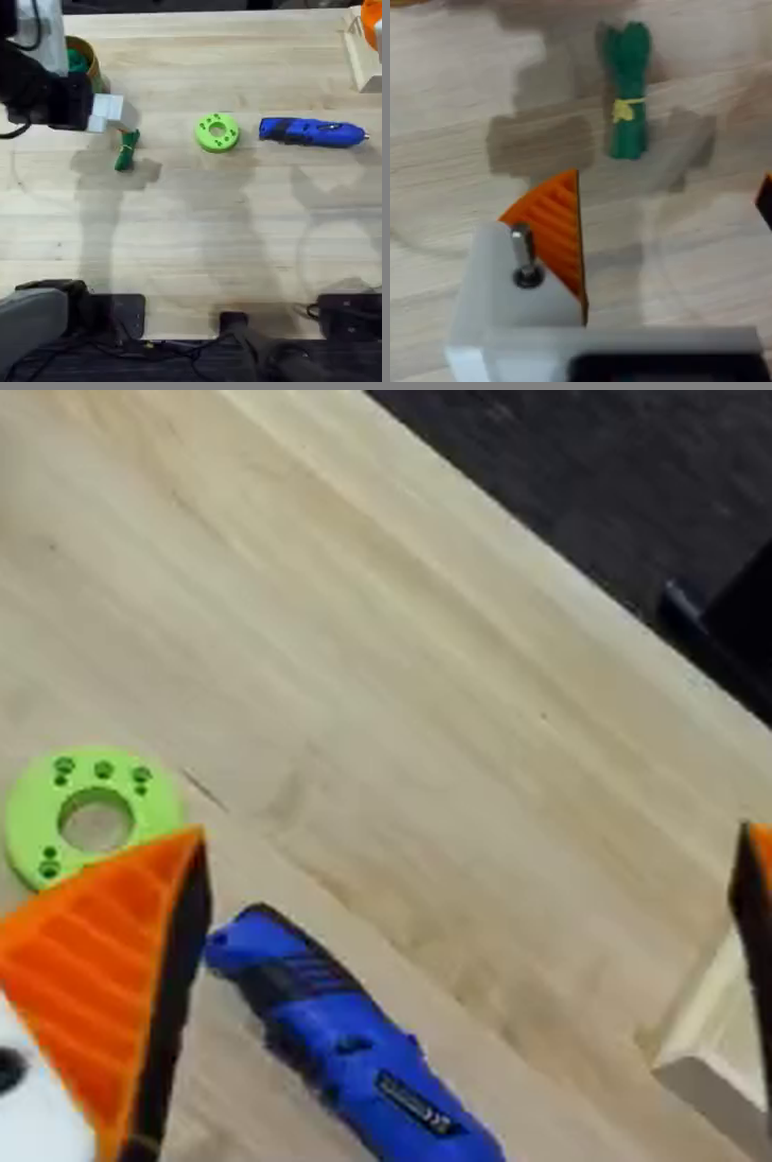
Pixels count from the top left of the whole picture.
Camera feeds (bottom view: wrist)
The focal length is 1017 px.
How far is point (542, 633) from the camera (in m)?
0.70
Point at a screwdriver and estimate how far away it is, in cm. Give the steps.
Location: (359, 1063)
Edges: (337, 1115), (415, 1041)
Size in pixels = √((415 − 337)² + (1115 − 1041)²) = 108 px
True size ≈ 5.2 cm
Distance from the camera = focal length × true size / size in pixels = 1017 × 5.2 / 108 = 49.0 cm
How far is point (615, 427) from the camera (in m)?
2.15
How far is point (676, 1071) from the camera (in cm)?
57.6
